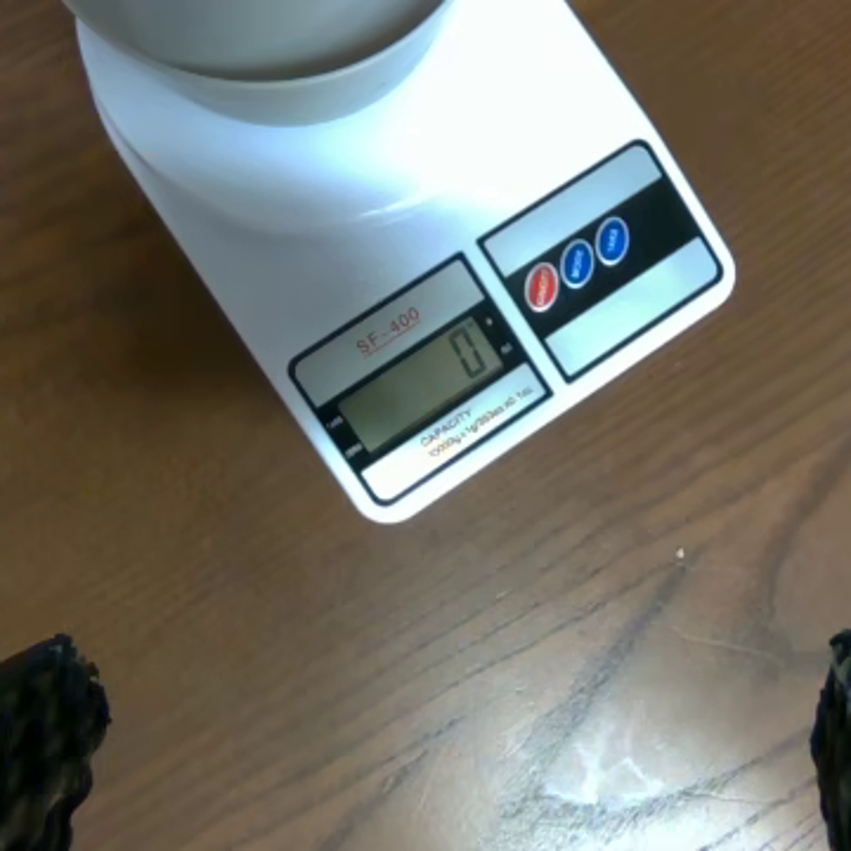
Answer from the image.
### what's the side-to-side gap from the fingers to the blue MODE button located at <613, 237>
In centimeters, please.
4.9 centimeters right

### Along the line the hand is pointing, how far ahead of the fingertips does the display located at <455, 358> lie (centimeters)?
16.1 centimeters

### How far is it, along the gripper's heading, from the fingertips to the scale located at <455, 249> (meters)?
0.177 meters

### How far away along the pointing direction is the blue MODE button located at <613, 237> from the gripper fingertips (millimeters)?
186 millimeters

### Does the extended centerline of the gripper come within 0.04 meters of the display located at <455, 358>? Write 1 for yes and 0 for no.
1

